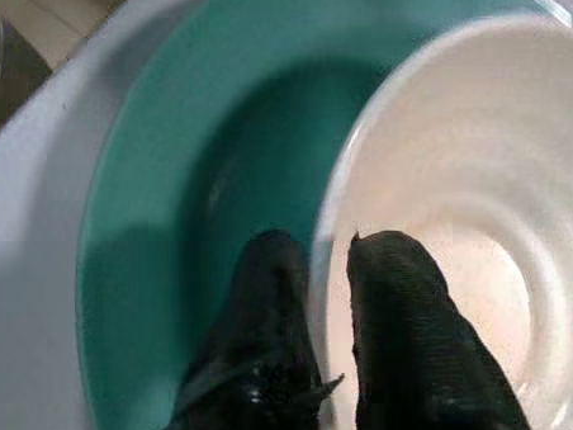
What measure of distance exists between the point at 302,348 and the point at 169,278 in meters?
0.066

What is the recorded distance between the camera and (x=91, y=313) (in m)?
0.116

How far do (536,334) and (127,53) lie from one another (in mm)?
146

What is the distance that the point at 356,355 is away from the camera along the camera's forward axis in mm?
80

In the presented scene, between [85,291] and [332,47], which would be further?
[332,47]

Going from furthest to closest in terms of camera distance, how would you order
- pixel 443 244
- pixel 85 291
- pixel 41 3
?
pixel 41 3
pixel 443 244
pixel 85 291

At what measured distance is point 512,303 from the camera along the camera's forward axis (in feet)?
0.511

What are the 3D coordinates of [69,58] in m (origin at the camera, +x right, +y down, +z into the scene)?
(-0.058, -0.042, 0.138)

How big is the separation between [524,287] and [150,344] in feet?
0.366

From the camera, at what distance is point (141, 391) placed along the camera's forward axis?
4.66 inches

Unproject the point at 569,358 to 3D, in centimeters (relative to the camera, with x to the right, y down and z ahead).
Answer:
(8.7, 4.4, 15.6)

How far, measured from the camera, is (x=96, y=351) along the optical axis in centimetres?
11.5

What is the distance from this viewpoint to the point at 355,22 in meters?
0.158

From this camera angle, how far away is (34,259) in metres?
0.124

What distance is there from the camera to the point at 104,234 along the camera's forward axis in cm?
12.0

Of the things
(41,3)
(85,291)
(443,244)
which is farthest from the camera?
(41,3)

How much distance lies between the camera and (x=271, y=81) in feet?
0.491

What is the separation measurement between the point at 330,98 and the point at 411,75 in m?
0.059

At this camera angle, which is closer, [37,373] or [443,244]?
[37,373]

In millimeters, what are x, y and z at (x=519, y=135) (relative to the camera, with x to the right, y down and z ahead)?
(67, -23, 146)

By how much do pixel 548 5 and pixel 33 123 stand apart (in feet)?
0.573

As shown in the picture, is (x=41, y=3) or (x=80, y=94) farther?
(x=41, y=3)

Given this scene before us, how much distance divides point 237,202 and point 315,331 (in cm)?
6.6
